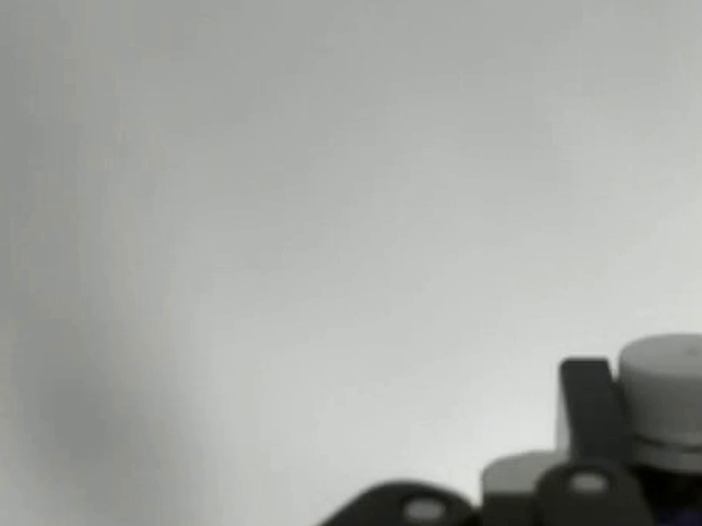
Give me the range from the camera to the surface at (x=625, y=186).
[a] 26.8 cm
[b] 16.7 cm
[a]
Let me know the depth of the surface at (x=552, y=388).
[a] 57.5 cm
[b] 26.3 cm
[b]
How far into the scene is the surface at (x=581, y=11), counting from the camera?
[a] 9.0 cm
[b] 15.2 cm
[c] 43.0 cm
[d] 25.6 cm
[d]
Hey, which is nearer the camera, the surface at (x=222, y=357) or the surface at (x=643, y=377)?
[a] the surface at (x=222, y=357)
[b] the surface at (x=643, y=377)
[b]
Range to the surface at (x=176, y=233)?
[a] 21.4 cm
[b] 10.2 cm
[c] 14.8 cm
[a]
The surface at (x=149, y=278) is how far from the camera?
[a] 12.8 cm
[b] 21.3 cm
[b]
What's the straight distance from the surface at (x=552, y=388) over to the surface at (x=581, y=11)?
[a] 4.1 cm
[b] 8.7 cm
[b]
